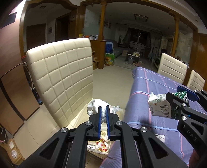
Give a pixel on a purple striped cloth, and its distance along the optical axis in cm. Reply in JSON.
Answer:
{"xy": [155, 90], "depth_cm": 36.1}

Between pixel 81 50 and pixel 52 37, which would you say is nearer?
pixel 81 50

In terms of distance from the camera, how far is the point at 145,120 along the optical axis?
8.50 inches

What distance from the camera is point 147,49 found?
471.3 cm

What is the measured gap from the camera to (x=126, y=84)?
183.7 cm

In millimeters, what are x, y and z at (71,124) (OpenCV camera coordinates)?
(-228, 262, 489)

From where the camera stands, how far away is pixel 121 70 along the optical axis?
2513mm

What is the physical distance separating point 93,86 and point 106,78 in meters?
0.48

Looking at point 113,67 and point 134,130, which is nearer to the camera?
point 134,130

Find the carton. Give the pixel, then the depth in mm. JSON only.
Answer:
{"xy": [161, 107], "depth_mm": 137}

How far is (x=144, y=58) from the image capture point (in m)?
4.75

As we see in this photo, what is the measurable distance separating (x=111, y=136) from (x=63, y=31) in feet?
12.50

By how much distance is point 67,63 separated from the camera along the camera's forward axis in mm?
357

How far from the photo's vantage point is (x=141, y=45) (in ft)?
15.82

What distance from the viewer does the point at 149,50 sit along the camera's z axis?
15.296 ft

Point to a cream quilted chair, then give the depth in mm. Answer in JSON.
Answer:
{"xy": [62, 80], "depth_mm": 351}

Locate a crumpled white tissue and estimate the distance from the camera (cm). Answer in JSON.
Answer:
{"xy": [94, 105], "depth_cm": 13.9}

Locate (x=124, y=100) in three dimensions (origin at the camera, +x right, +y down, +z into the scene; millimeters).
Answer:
(379, 229, 1406)

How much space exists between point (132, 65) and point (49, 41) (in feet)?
13.07

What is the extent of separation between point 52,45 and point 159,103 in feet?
1.40

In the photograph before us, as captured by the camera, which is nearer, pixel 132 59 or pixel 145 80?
pixel 145 80
